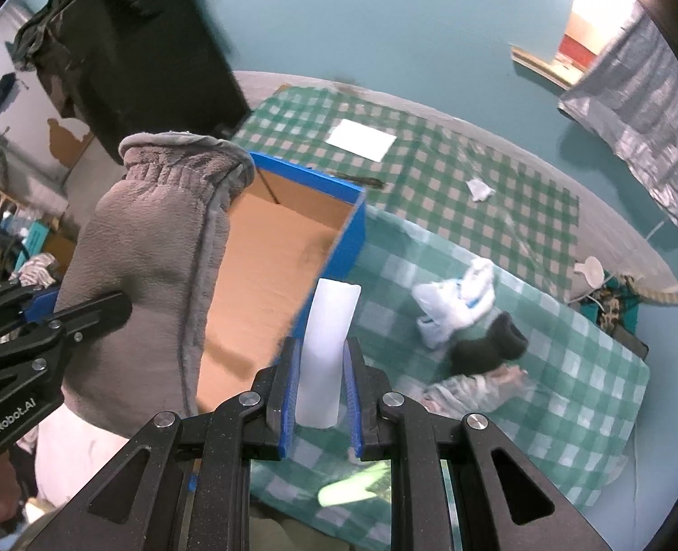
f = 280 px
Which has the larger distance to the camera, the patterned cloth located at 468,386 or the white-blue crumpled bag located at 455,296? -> white-blue crumpled bag
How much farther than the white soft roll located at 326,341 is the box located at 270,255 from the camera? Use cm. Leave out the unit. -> 21.6
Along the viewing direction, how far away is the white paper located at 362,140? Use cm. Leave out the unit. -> 77.3
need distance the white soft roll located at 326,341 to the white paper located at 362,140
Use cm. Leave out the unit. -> 79.2
